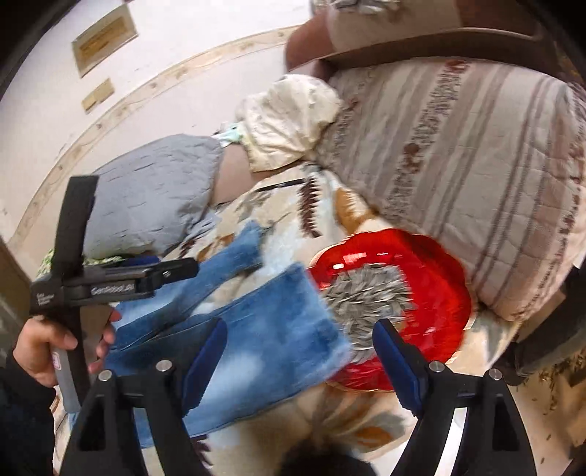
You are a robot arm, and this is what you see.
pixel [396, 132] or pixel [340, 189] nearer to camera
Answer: pixel [396, 132]
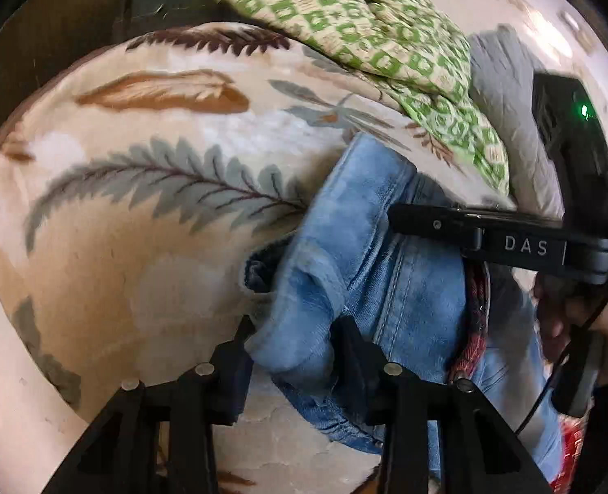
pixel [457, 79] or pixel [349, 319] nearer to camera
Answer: pixel [349, 319]
